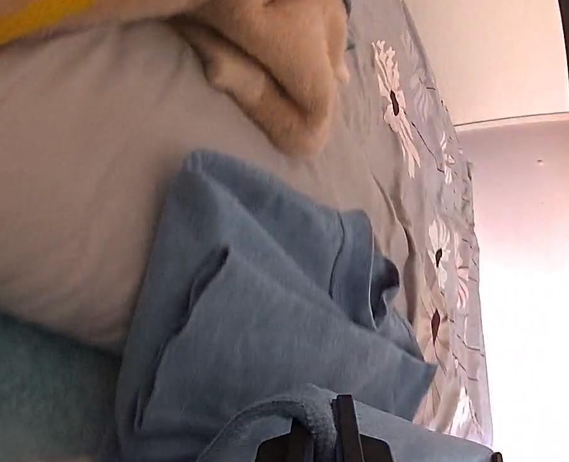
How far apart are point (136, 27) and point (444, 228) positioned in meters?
0.741

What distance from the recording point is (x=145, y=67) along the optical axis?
0.538 ft

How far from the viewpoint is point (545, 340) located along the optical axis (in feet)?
5.426

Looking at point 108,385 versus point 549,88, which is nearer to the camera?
point 108,385

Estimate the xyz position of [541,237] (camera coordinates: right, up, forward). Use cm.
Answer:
(150.9, 1.8, 193.0)

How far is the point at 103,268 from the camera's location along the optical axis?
0.460ft

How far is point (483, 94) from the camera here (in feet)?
4.701

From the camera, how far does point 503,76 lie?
1317mm

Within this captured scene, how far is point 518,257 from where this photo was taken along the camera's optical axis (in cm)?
197.5

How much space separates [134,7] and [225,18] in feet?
0.178

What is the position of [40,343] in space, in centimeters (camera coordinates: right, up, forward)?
(-11.1, -4.5, 14.4)

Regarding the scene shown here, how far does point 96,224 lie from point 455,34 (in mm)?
1504

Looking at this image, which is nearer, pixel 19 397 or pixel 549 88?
pixel 19 397

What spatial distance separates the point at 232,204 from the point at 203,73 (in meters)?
0.082

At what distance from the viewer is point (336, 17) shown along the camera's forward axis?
0.255 meters

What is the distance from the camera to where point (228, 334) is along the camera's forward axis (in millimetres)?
163
